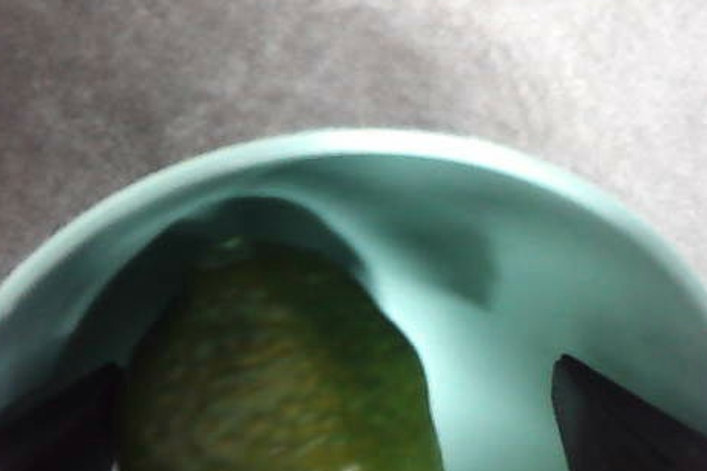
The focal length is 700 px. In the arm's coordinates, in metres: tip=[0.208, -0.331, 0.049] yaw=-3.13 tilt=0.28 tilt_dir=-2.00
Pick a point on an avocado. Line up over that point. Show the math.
Avocado: at (280, 453)
Spot straight below the gripper: (347, 379)
Error right in the image ≈ -0.013 m
Error up in the image ≈ 0.002 m
Image right, in the arm's axes = (cos(yaw), sin(yaw)) = (cos(-3.13), sin(-3.13)) = (-1.000, -0.012)
Image up, in the arm's axes = (-sin(yaw), cos(yaw)) = (0.012, -1.000)
Move = error right × image right + error up × image up = -0.013 × (-1.000, -0.012) + 0.002 × (0.012, -1.000) = (0.013, -0.002) m
Goal = tip + move = (0.208, -0.331) + (0.013, -0.002) = (0.221, -0.333) m
Distance to move = √(0.013² + (-0.002)²) = 0.013 m
Already lined up (within 0.02 m)? 0.013 < 0.02, so yes
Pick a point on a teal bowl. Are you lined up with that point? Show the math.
Teal bowl: at (507, 267)
Spot straight below the gripper: (347, 379)
Error right in the image ≈ 0.031 m
Error up in the image ≈ 0.018 m
Image right, in the arm's axes = (cos(yaw), sin(yaw)) = (cos(-3.13), sin(-3.13)) = (-1.000, -0.012)
Image up, in the arm's axes = (-sin(yaw), cos(yaw)) = (0.012, -1.000)
Move = error right × image right + error up × image up = 0.031 × (-1.000, -0.012) + 0.018 × (0.012, -1.000) = (-0.031, -0.018) m
Goal = tip + move = (0.208, -0.331) + (-0.031, -0.018) = (0.177, -0.349) m
Distance to move = √((-0.031)² + (-0.018)²) = 0.036 m
Lined up (within 0.02 m)? 0.036 ≥ 0.02, so no
